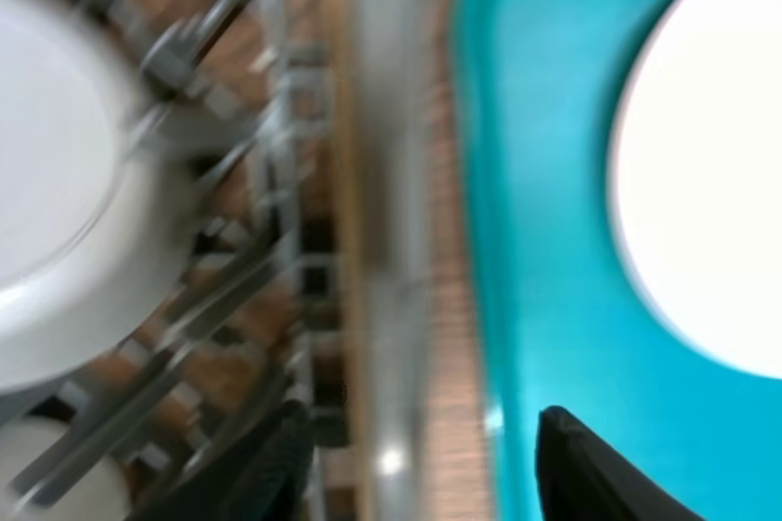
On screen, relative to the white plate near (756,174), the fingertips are lower.
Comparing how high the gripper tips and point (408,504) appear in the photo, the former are higher.
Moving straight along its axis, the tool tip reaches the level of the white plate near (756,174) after 0.121 m.
